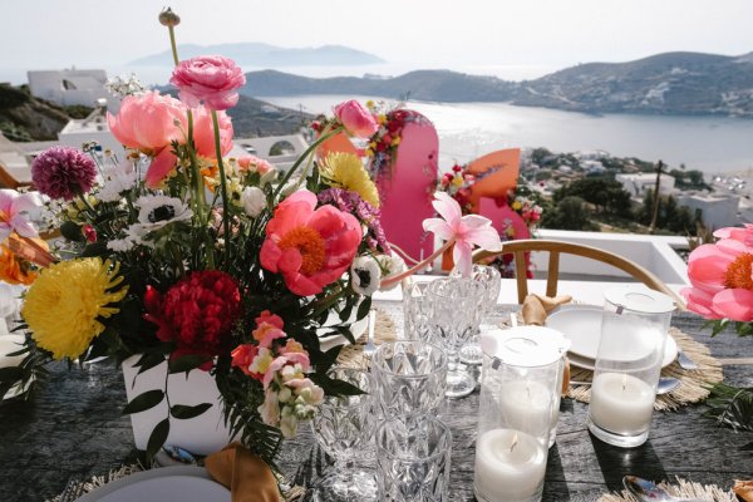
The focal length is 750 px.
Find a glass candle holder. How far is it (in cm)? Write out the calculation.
Location: (629, 364)
Endpoints: (615, 444), (641, 286)
Size in pixels = √((641 - 615)² + (444 - 286)²) = 160 px
Physical size ≈ 20.4 cm
Depth = focal length × physical size / size in pixels = 750 × 20.4 / 160 = 95.6 cm
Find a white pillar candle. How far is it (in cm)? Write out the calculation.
Location: (621, 403)
Endpoints: (591, 385), (650, 421)
Size in pixels = √((650 - 591)² + (421 - 385)²) = 69 px
Physical size ≈ 8.7 cm
Depth = focal length × physical size / size in pixels = 750 × 8.7 / 69 = 94.6 cm
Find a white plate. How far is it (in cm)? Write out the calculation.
Location: (590, 334)
Endpoints: (546, 320), (674, 359)
Size in pixels = √((674 - 546)² + (359 - 320)²) = 134 px
Physical size ≈ 21.5 cm
Depth = focal length × physical size / size in pixels = 750 × 21.5 / 134 = 120.3 cm
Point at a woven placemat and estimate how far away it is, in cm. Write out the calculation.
Location: (685, 377)
Endpoints: (567, 392), (720, 369)
Size in pixels = √((720 - 567)² + (392 - 369)²) = 155 px
Physical size ≈ 22.5 cm
Depth = focal length × physical size / size in pixels = 750 × 22.5 / 155 = 108.9 cm
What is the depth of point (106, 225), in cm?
77.7
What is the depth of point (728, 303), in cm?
77.0
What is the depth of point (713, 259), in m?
0.823
